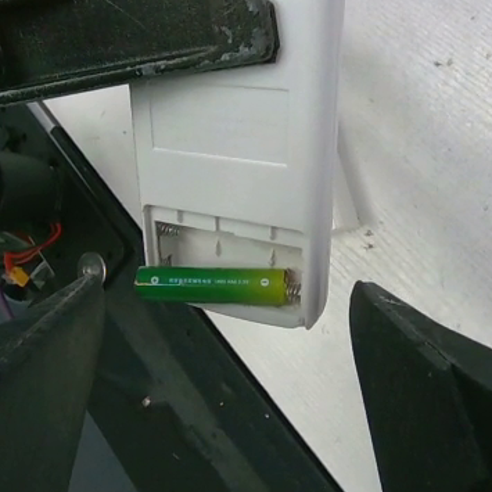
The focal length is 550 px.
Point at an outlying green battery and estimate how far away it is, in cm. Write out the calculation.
Location: (160, 283)
Edges: (136, 284), (298, 288)
Apparent size = √((298 - 136)² + (288 - 284)²) = 162 px
Real size ≈ 4.5 cm
Distance = focal length · real size / apparent size = 550 · 4.5 / 162 = 15.3 cm
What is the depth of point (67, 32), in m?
0.132
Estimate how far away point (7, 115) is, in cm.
47.4
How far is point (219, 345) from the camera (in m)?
0.367
